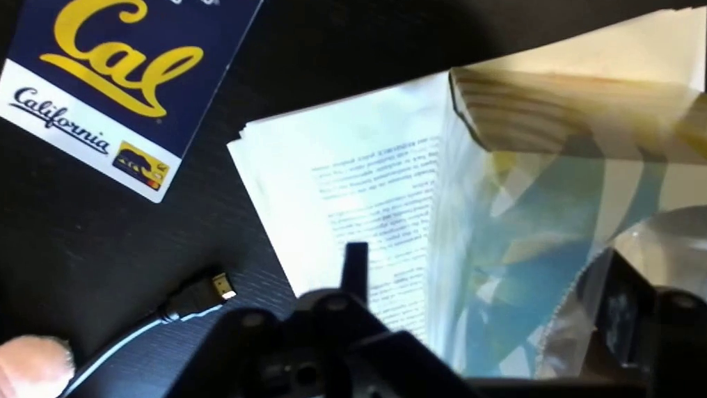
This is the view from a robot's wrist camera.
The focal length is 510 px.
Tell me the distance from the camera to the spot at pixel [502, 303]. 5.3 in
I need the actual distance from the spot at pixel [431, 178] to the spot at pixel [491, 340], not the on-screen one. 5.4 in
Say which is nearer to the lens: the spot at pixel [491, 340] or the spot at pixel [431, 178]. the spot at pixel [491, 340]
